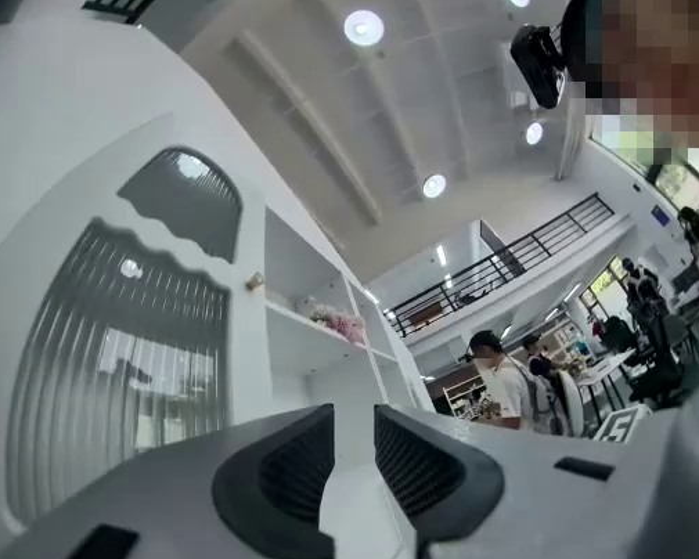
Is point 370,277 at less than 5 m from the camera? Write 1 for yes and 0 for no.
0
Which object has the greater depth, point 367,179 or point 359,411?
point 367,179
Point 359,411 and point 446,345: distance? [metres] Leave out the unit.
4.39
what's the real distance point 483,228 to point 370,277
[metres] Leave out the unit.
3.68
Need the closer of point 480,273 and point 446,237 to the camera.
point 480,273
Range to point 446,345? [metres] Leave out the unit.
4.21
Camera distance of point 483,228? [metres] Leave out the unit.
5.51
